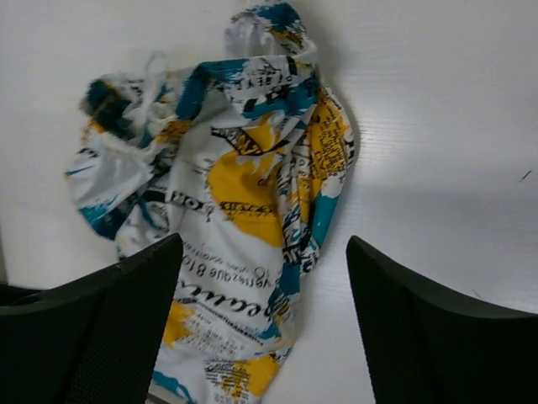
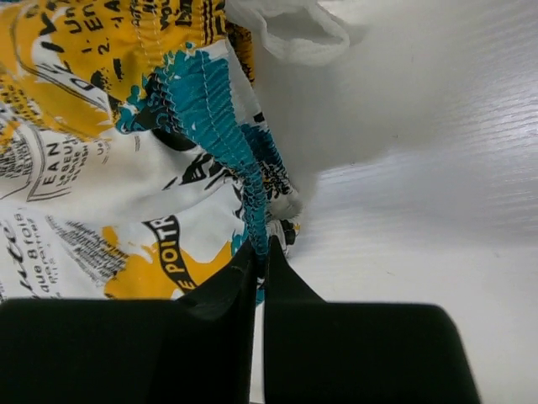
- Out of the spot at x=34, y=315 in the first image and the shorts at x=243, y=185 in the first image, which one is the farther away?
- the shorts at x=243, y=185 in the first image
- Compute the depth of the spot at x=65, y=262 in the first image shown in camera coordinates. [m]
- 0.502 meters
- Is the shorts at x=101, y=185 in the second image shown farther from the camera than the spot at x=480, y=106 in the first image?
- nope
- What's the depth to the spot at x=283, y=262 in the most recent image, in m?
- 0.109 meters
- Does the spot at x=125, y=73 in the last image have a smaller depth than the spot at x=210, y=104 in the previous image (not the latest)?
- yep
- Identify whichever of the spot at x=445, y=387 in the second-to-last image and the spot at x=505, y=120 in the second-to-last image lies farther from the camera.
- the spot at x=505, y=120 in the second-to-last image
